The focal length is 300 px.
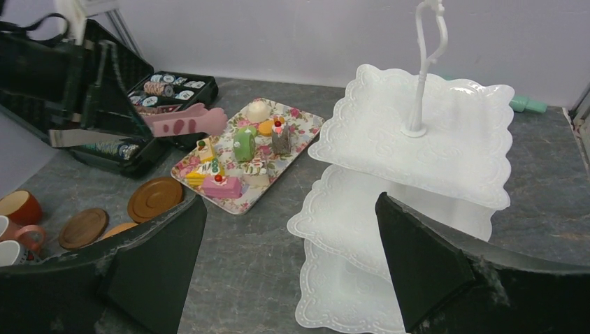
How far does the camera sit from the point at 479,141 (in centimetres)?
25.3

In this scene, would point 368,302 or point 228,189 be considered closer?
point 368,302

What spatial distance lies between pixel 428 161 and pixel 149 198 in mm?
531

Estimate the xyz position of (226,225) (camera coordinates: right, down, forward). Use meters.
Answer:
(-0.122, 0.103, 0.534)

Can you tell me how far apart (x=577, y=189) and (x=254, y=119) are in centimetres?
61.3

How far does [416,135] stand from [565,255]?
349 mm

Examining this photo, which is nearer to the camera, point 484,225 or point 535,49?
point 484,225

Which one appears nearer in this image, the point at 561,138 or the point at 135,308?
the point at 135,308

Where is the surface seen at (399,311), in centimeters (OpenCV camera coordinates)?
(13.8, 19.1, 39.5)

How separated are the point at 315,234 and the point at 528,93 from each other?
0.610m

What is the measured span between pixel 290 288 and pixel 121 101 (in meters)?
0.337

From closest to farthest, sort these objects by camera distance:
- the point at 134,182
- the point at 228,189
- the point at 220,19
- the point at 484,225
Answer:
the point at 484,225 < the point at 228,189 < the point at 134,182 < the point at 220,19

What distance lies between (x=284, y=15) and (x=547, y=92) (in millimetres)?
598

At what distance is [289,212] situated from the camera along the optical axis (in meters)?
0.534

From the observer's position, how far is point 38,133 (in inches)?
26.38

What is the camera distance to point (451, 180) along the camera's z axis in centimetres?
22.9

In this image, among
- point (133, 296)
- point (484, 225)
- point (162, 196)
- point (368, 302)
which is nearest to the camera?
point (133, 296)

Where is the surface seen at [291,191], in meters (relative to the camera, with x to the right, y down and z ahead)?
(-0.006, 0.045, 0.565)

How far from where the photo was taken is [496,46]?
1.984ft

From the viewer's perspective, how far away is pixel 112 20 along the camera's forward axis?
88.9 cm

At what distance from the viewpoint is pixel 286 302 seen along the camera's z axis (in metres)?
0.429

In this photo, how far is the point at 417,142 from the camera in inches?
10.31

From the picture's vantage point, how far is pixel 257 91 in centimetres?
81.2
